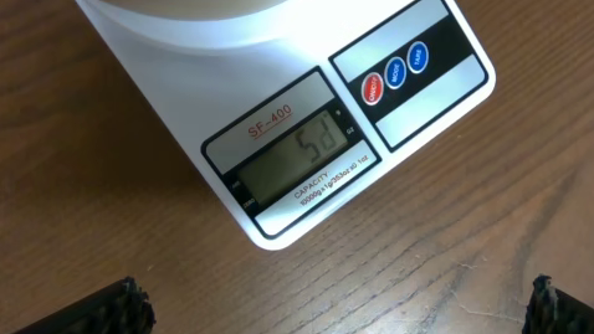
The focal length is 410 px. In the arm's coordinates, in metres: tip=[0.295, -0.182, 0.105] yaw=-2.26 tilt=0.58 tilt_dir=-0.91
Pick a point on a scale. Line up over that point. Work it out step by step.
Scale: pixel (302, 61)
Spot straight below the gripper: (307, 257)
Error right in the picture ≈ -0.006 m
Error up in the picture ≈ 0.095 m
Picture right, in the arm's axes = (cos(yaw), sin(yaw)) = (cos(-2.26), sin(-2.26)) = (-0.636, -0.772)
Picture up, in the arm's axes = (-sin(yaw), cos(yaw)) = (0.772, -0.636)
Move = error right × picture right + error up × picture up = -0.006 × (-0.636, -0.772) + 0.095 × (0.772, -0.636) = (0.077, -0.056) m
Goal = tip + move = (0.295, -0.182) + (0.077, -0.056) = (0.372, -0.238) m
Distance to move = √(0.077² + (-0.056)²) = 0.095 m
Lined up before the move (within 0.02 m)? 0.095 ≥ 0.02, so no
